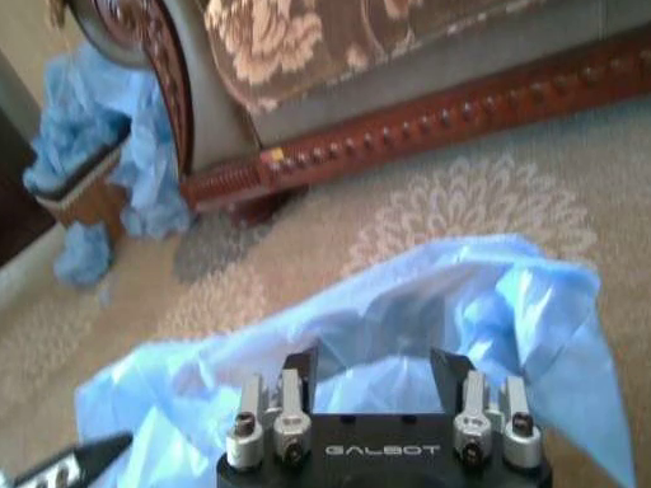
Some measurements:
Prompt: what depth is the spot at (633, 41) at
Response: 61 centimetres

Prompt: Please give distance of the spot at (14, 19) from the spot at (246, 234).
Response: 157 centimetres

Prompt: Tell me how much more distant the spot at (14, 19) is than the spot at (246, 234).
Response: 78 centimetres

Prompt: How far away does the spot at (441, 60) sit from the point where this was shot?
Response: 72 centimetres

